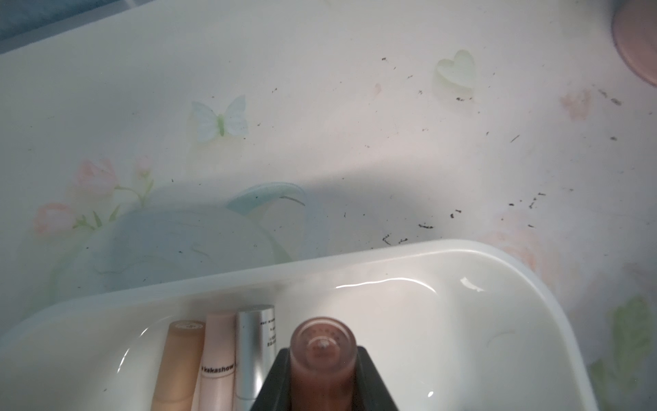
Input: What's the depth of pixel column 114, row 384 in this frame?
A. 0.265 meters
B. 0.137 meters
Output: B
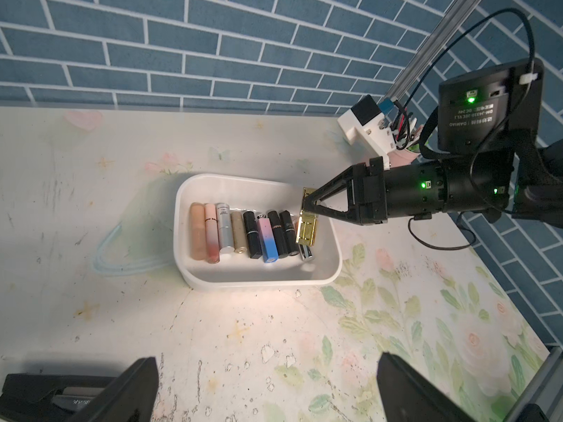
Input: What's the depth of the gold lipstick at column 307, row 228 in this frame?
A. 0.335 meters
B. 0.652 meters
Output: A
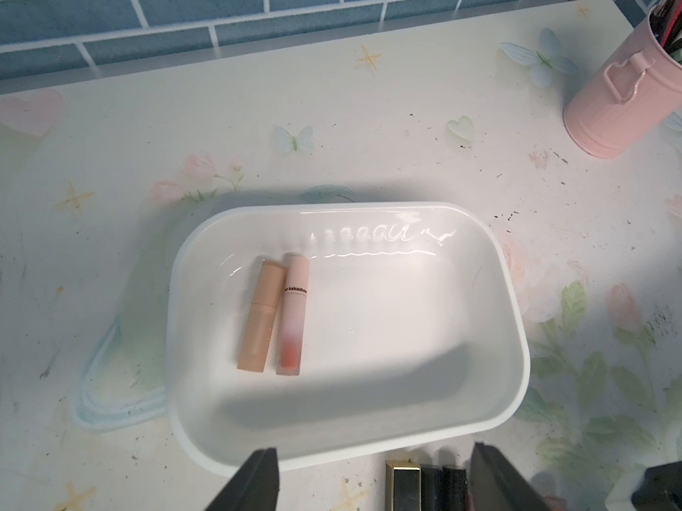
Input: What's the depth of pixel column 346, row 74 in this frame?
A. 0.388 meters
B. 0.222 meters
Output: A
